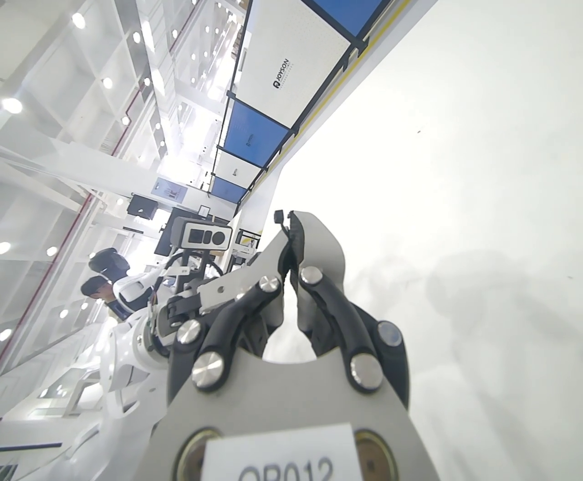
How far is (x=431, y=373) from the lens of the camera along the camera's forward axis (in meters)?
0.153

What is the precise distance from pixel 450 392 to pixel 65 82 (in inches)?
276.17

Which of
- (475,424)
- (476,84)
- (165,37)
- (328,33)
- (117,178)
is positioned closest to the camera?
(475,424)

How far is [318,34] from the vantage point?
1938mm

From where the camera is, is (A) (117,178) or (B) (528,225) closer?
(B) (528,225)

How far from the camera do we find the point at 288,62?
2218 millimetres

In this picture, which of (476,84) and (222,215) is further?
(222,215)

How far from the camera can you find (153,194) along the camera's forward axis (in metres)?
4.668

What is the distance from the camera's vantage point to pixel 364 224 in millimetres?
275

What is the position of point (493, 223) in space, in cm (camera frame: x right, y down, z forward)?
(14.5, -0.4, 15.1)

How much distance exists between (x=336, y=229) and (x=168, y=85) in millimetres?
7547

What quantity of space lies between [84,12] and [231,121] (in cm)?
408.0

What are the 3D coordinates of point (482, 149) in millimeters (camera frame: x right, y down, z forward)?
(159, -68, 176)

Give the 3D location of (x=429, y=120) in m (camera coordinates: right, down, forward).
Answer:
(0.154, -0.125, 0.236)

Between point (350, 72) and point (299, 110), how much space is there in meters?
0.902

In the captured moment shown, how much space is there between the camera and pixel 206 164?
19.457ft

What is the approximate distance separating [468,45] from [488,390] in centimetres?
31.8

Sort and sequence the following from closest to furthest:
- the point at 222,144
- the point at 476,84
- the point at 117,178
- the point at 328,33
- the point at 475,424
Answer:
1. the point at 475,424
2. the point at 476,84
3. the point at 328,33
4. the point at 222,144
5. the point at 117,178

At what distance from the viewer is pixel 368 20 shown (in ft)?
5.869

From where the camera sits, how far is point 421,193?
0.705 ft

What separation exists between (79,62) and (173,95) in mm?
1917

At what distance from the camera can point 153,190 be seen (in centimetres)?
466.2

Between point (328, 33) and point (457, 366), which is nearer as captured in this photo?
point (457, 366)
